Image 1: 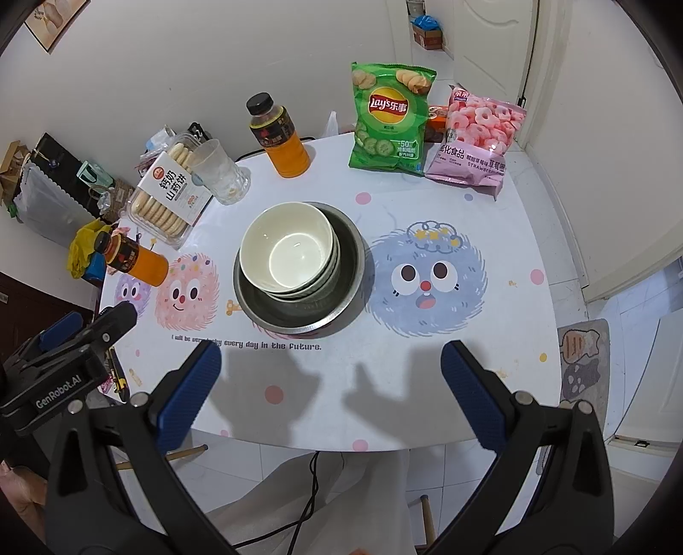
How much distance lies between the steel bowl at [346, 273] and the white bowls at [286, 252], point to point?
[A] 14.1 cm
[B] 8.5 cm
[B]
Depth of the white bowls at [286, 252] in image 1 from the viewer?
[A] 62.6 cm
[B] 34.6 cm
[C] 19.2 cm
[B]
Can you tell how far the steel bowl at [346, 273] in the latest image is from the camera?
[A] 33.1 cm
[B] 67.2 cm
[A]
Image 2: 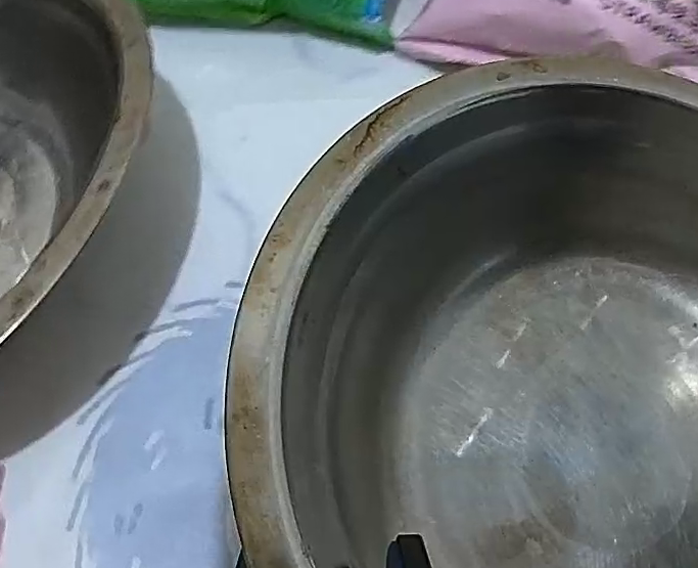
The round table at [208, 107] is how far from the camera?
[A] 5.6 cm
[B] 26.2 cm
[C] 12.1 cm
[B]
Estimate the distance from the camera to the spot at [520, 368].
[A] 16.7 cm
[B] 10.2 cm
[A]
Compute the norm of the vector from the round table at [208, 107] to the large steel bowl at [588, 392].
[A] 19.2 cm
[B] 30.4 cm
[A]
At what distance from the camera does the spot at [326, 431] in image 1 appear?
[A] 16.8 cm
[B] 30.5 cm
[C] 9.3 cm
[B]
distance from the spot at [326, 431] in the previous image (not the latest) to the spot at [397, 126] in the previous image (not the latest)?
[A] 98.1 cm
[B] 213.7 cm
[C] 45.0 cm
[C]
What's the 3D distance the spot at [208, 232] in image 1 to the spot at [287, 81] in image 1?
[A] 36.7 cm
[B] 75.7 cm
[B]
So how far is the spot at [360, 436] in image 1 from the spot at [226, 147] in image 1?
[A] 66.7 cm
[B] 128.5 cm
[B]
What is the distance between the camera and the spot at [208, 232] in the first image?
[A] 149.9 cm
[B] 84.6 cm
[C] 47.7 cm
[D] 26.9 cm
[C]
